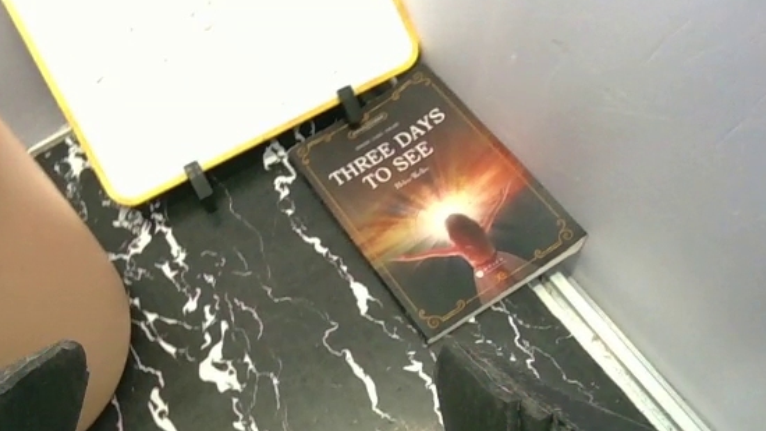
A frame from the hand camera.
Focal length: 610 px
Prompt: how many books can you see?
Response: there's just one book.

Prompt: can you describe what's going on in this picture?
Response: a paperback called three days to see is lying on a black surface with white marble-like veins, up against a pale wall. next to it is a white board with a yellow rim and dark clips, and a smooth tan rounded object pokes in from the left. dark gripper fingers show at the bottom edge.

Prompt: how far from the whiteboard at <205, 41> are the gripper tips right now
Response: About 423 millimetres.

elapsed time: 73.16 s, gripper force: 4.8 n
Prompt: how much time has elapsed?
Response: 73.16 s have elapsed.

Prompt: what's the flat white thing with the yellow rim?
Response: looks like a small whiteboard

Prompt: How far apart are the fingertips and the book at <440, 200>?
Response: About 371 millimetres.

